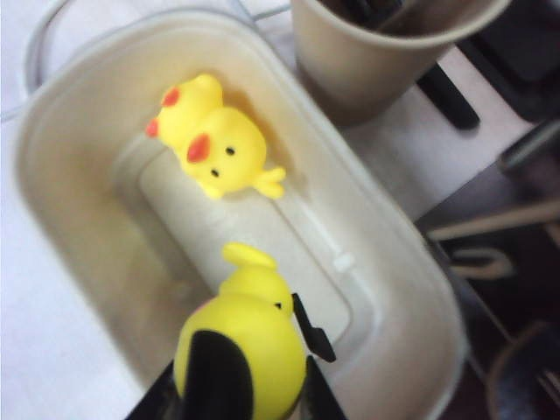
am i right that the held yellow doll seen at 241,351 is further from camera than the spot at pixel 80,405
No.

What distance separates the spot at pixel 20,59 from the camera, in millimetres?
205 millimetres.

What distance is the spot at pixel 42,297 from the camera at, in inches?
7.4 inches.

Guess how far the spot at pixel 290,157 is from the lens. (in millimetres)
180 millimetres.

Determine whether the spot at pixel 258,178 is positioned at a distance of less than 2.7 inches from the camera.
No.

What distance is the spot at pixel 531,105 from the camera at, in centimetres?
20.1 centimetres.

